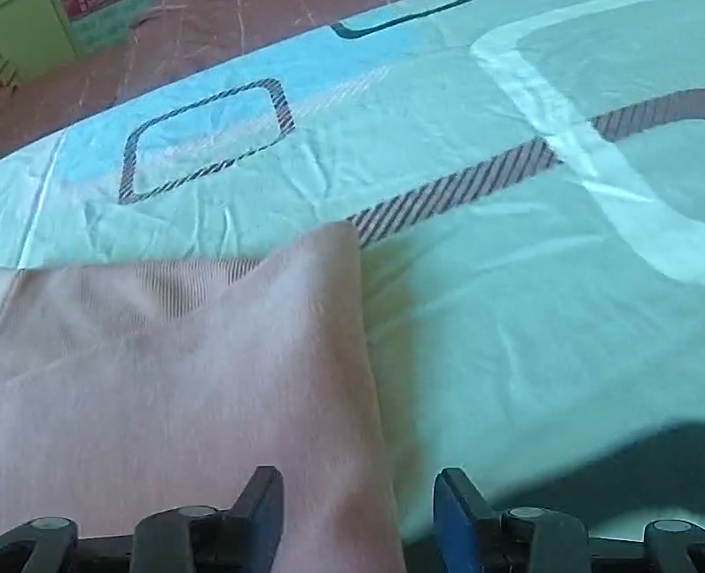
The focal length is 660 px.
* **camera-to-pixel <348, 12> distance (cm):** 117.1
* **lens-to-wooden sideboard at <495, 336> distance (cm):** can't see any wooden sideboard
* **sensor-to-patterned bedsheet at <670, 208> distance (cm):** 22.8
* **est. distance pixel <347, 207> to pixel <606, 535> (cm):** 17.6
